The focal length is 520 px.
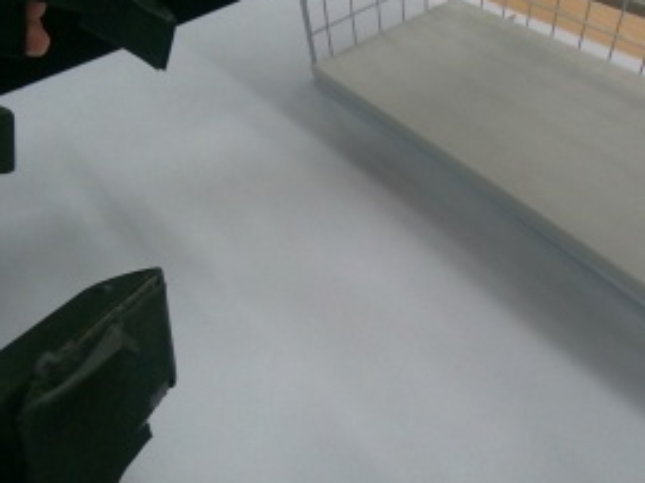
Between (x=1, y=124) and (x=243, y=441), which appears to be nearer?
(x=1, y=124)

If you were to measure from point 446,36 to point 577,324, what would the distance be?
26.1 centimetres

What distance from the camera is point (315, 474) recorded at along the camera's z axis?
0.215 meters

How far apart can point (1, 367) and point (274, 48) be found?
1.413 ft

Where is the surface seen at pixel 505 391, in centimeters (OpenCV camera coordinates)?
(8.2, 6.7, 22.3)

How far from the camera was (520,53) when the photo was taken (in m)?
0.372

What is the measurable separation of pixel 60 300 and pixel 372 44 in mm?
286

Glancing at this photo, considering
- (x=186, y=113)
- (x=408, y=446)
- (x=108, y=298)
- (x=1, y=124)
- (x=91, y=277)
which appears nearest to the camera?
(x=108, y=298)

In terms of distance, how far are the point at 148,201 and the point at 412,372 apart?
206mm

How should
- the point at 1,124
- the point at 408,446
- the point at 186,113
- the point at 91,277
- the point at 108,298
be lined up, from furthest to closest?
the point at 186,113, the point at 91,277, the point at 408,446, the point at 1,124, the point at 108,298

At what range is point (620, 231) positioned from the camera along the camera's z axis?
252 millimetres

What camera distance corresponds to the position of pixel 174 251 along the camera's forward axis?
0.313 m

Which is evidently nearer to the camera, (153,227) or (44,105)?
(153,227)

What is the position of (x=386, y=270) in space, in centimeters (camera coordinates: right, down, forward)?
(3.6, 1.6, 27.9)

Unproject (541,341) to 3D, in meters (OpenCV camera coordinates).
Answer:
(0.104, 0.048, 0.235)

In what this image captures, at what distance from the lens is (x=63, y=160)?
38.7cm

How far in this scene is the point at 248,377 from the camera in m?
0.250

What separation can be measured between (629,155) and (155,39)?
0.845 feet

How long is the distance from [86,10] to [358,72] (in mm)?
202

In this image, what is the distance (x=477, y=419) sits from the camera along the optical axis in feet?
0.713

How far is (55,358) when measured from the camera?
0.065 m

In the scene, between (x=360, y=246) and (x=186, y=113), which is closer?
(x=360, y=246)

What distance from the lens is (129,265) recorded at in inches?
12.23
